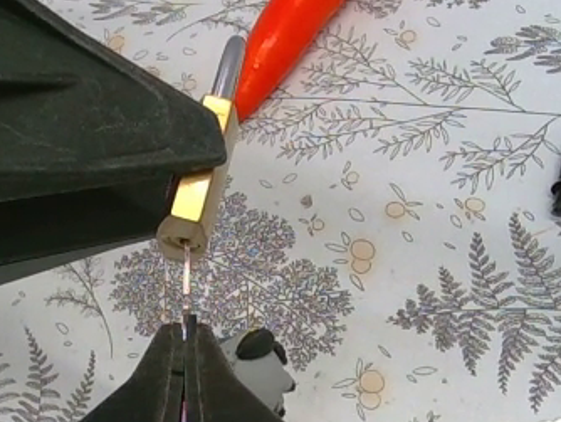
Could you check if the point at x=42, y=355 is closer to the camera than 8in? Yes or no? No
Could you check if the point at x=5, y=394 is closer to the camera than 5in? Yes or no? No
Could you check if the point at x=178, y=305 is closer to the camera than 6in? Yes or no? No
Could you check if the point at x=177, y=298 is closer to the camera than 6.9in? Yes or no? No
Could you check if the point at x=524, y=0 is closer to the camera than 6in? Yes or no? No
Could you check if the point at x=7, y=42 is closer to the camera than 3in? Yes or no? No
